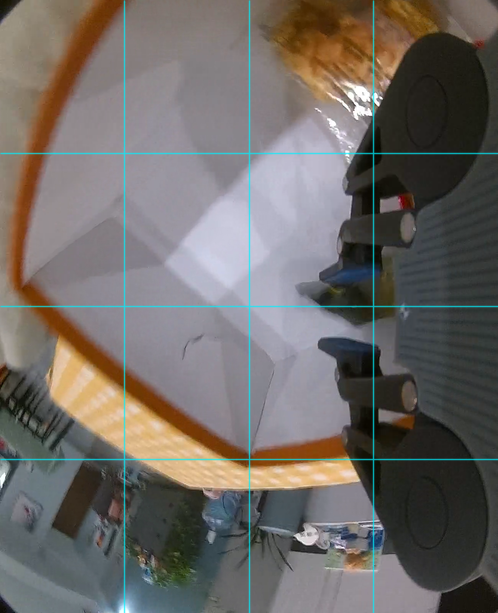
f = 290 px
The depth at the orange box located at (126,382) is 17.0 cm.
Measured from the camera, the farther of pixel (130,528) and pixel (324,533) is pixel (130,528).
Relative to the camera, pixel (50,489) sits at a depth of 293.3 cm.
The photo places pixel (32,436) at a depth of 201.0 cm.
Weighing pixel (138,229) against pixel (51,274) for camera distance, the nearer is pixel (51,274).
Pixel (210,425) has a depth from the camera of 19.8 cm.
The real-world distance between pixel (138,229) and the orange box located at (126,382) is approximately 12.2 cm.
